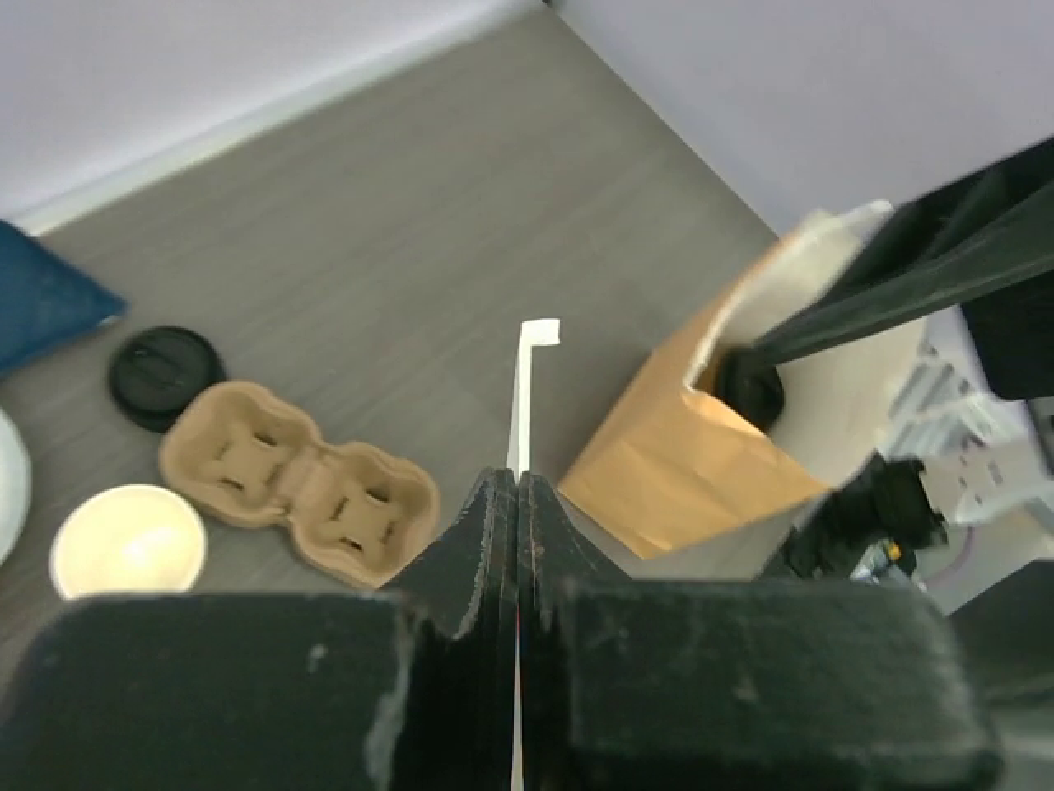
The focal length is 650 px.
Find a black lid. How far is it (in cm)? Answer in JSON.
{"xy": [162, 366], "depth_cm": 53.5}
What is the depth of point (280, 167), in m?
0.689
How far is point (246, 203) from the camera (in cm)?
66.2
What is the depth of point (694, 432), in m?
0.434
